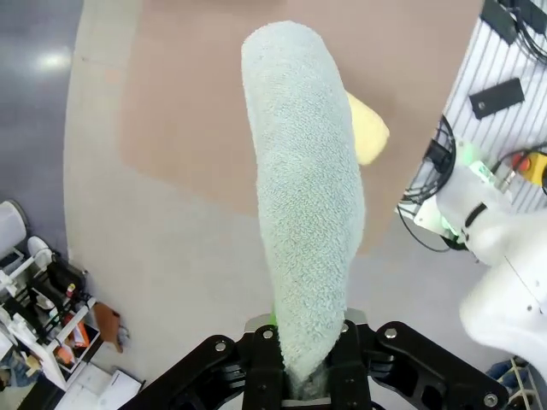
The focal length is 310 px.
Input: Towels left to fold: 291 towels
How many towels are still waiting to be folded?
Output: 291 towels
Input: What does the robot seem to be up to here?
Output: Handling a rolled towel
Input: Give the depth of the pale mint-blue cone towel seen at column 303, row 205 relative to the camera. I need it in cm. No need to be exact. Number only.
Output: 12
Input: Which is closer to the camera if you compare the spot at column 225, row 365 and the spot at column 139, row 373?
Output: spot at column 225, row 365
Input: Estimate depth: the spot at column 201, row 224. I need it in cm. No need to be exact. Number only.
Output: 172
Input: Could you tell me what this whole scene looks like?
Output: A black gripper holds a long, pale mint-blue rolled towel over a beige and tan surface, with something pale yellow partly hidden behind it. On the right there is a white robot arm near black cables and a ribbed white surface. On the left, a white rack holds assorted items beside a grey floor.
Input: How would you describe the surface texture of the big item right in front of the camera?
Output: Fuzzy
